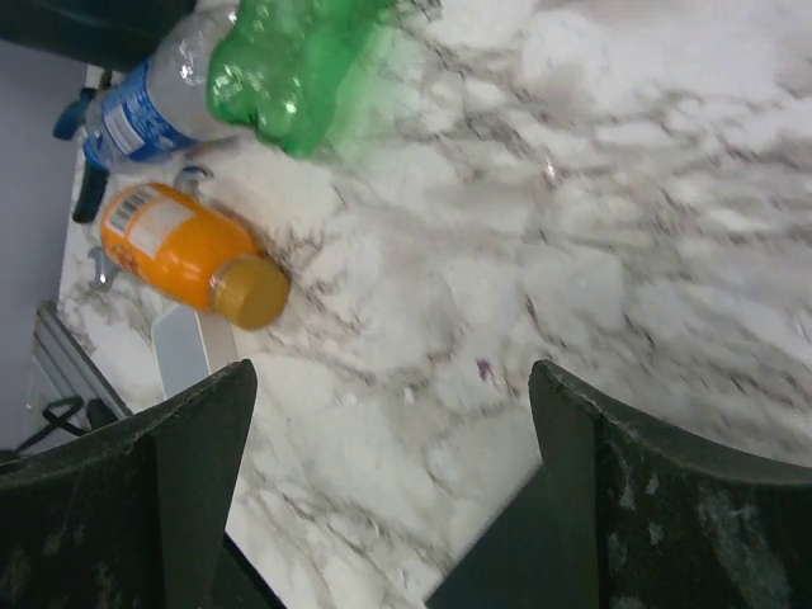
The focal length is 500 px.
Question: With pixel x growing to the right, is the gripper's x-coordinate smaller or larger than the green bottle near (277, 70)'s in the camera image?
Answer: larger

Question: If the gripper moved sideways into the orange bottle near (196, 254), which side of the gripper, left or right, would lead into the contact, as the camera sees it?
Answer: left

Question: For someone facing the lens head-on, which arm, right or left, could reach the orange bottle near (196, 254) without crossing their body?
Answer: right

